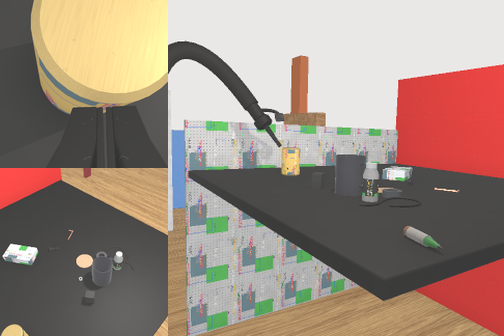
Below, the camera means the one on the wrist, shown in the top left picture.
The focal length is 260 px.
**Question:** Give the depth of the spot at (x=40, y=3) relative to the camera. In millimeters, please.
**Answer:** Close to 114 millimeters.

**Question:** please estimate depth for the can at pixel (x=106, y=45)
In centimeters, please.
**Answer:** It's about 11.4 centimeters away.

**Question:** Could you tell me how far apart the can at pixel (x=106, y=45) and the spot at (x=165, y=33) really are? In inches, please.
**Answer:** Approximately 1.2 inches.

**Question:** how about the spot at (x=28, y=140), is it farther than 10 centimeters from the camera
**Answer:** yes

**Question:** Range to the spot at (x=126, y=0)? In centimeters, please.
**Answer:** The depth is 11.9 centimeters.

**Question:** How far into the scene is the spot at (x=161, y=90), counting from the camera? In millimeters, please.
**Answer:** I'd estimate 230 millimeters.

